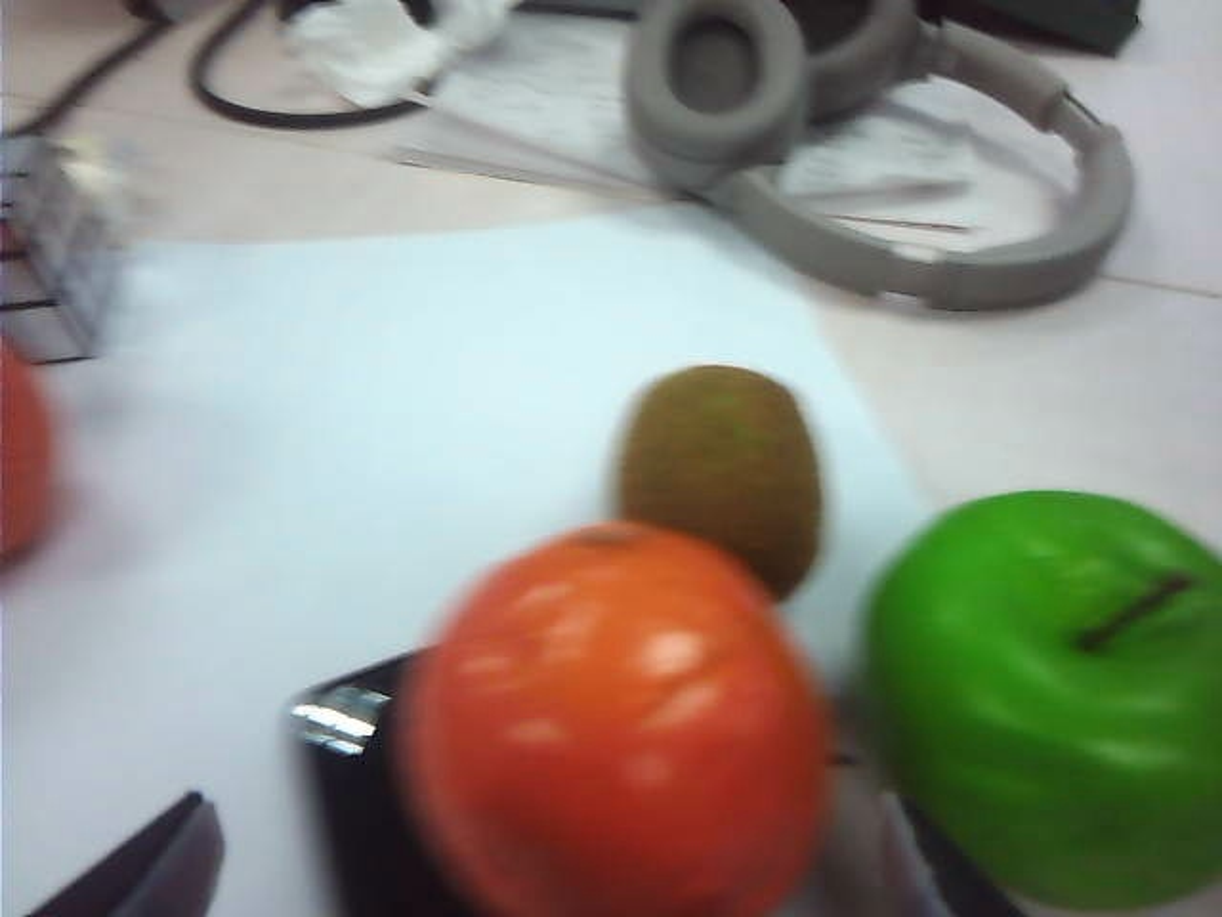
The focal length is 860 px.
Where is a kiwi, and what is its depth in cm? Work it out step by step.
Position in the image: (718, 467)
Edges: (634, 414), (820, 513)
Apparent size = √((820 − 634)² + (513 − 414)²) = 211 px
True size ≈ 5.3 cm
Distance = focal length × true size ÷ apparent size = 860 × 5.3 ÷ 211 = 21.6 cm
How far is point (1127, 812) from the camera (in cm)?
14.6
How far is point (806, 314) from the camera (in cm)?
32.8
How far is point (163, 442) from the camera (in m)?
0.286
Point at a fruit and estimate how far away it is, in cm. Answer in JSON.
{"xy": [608, 746], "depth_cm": 13.0}
